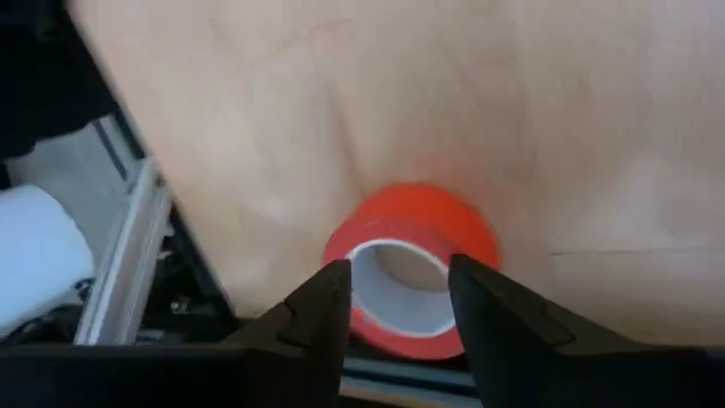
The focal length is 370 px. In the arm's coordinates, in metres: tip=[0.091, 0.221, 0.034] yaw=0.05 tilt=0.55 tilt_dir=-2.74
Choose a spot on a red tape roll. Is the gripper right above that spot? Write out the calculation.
Red tape roll: at (414, 272)
Spot straight below the gripper: (409, 256)
Gap right in the image ≈ -0.005 m
Gap up in the image ≈ -0.027 m
Image right, in the arm's axes = (cos(yaw), sin(yaw)) = (cos(0.05), sin(0.05)) = (0.999, 0.050)
Image up, in the arm's axes = (-sin(yaw), cos(yaw)) = (-0.050, 0.999)
Move = gap right * image right + gap up * image up = -0.005 * (0.999, 0.050) + (-0.027) * (-0.050, 0.999) = (-0.004, -0.027) m
New position = tip + move = (0.091, 0.221) + (-0.004, -0.027) = (0.087, 0.194) m
Length of the move = sqrt((-0.004)^2 + (-0.027)^2) = 0.027 m
Lined up (within 0.02 m)? 0.027 >= 0.02, so no
